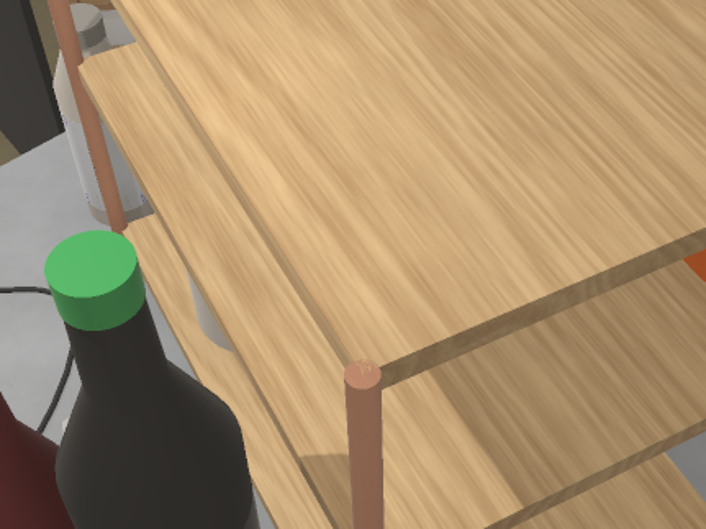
Between the spot at (79, 348) and the spot at (287, 515), the one that comes first in depth is the spot at (79, 348).
The distance between the camera and the bottle near (159, 492) comes out to 16.8 inches.
Between the spot at (524, 7) and the bottle near (159, 492), the distance is 9.7 inches.
Checking the spot at (113, 30) against the spot at (253, 4), the farther from the camera turns out to be the spot at (113, 30).
The spot at (526, 526) lies at roughly 24.5 inches from the camera.
The z-distance from the camera to the spot at (644, 138) is 16.4 inches.
Along the camera's viewing axis, the spot at (524, 7) is 18.6 inches out.
